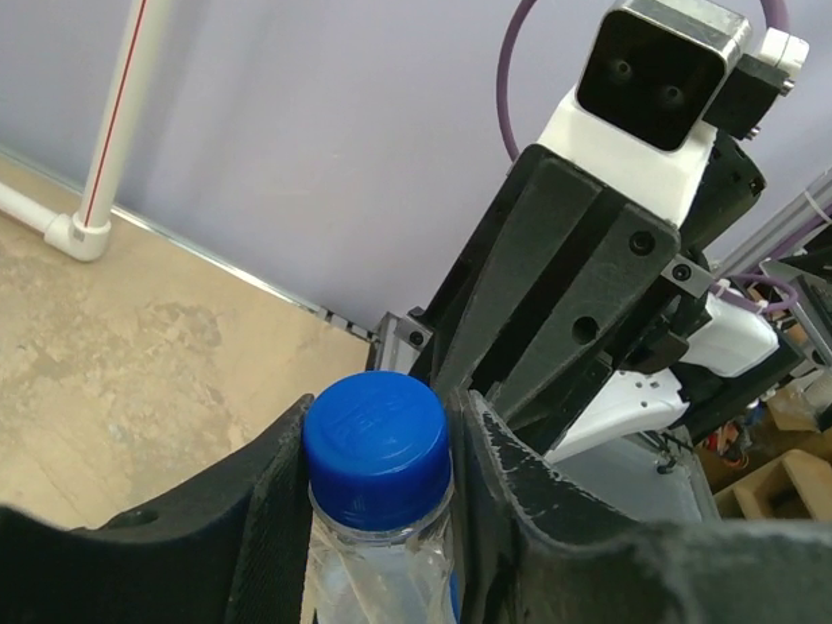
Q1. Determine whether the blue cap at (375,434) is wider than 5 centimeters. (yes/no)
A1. no

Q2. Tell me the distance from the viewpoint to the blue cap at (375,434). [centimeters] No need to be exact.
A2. I'd say 12 centimeters.

